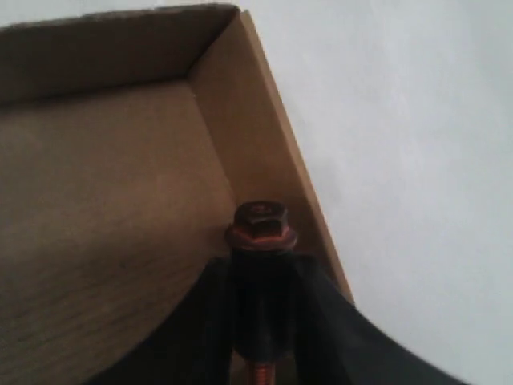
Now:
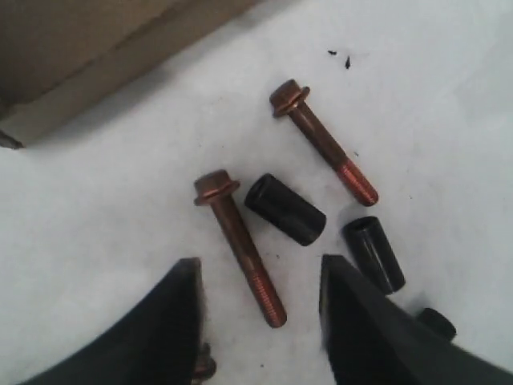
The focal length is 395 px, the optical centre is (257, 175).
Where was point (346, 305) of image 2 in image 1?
on the gripper
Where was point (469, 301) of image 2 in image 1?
out of view
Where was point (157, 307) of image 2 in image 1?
on the gripper
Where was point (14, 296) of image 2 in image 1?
out of view
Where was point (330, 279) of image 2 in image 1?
on the gripper
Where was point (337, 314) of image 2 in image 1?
on the gripper
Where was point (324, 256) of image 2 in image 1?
on the gripper
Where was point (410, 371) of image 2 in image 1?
on the gripper
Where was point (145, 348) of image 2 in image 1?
on the gripper
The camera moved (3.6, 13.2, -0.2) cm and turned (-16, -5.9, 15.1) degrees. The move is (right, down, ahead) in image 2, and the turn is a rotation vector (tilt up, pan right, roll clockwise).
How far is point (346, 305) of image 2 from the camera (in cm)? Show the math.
Same point in image 1: it moves with the camera, so can't triangulate
Depth by eye ≈ 9.1 cm
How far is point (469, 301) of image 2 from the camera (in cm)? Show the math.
Same point in image 1: out of view, so can't triangulate
Depth by eye ≈ 21.6 cm
